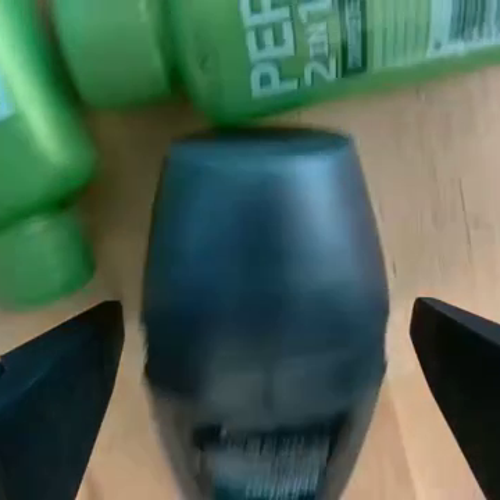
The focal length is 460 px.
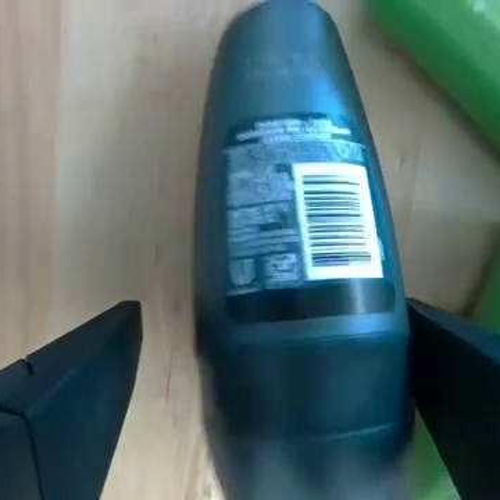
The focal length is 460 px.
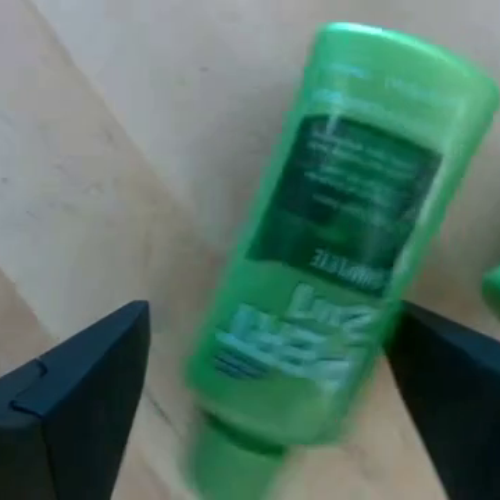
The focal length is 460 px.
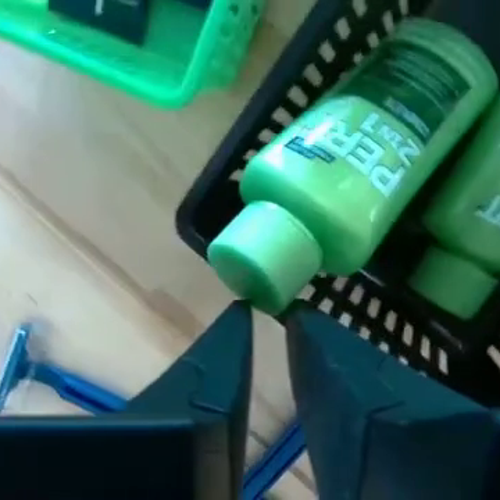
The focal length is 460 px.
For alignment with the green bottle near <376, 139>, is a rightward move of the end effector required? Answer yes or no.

yes

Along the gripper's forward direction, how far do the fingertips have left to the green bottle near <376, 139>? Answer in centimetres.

The green bottle near <376, 139> is 1.8 centimetres ahead.

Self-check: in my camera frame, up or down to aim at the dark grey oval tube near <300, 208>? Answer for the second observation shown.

Looks like up.

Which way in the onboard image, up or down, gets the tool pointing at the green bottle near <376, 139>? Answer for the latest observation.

Shift up, then it points at the green bottle near <376, 139>.

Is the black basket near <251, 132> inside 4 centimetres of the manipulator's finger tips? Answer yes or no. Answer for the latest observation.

no

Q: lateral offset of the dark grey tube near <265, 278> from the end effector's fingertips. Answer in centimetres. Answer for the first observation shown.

0.6 centimetres left or so.

